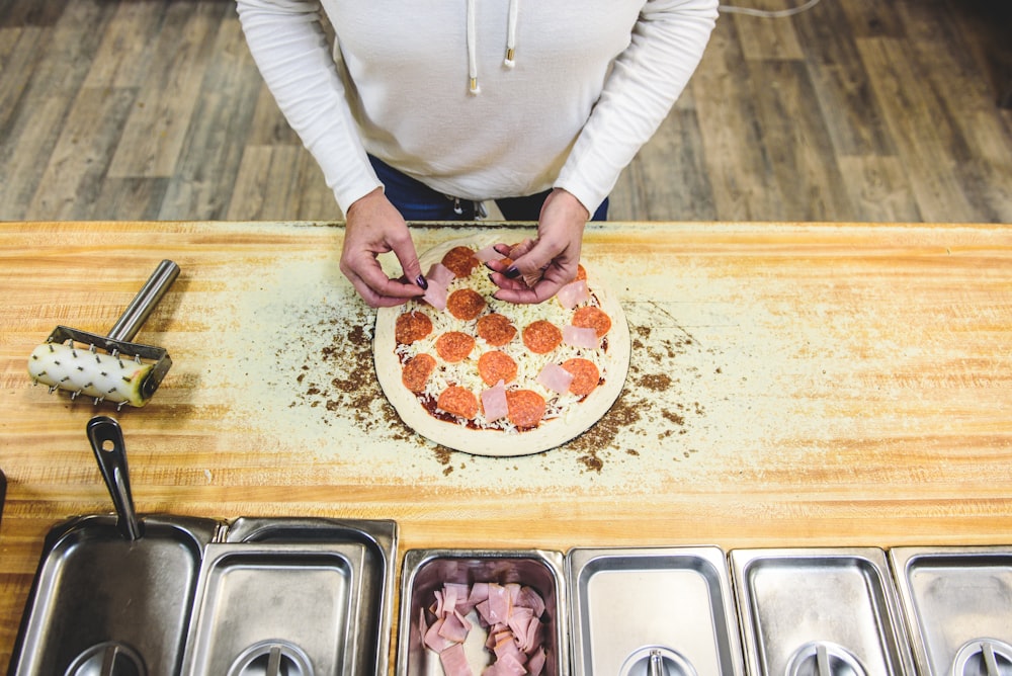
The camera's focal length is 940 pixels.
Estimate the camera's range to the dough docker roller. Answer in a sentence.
The distance from the camera to the dough docker roller comes out to 105.7 centimeters.
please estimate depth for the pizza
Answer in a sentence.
The distance between the lens and the pizza is 109.6 centimeters.
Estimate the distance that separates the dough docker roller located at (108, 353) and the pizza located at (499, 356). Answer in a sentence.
The pizza located at (499, 356) lies at a distance from the dough docker roller located at (108, 353) of about 44.2 centimeters.
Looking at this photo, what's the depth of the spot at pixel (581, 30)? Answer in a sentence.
The estimated depth of the spot at pixel (581, 30) from the camera is 94.4 centimeters.
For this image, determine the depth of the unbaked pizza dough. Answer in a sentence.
The depth of the unbaked pizza dough is 109.4 centimeters.
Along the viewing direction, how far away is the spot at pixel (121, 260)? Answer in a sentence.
The z-distance from the camera to the spot at pixel (121, 260) is 115.9 centimeters.
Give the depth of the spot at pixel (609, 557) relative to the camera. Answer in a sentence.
From the viewpoint of this photo, the spot at pixel (609, 557) is 97.7 centimeters away.
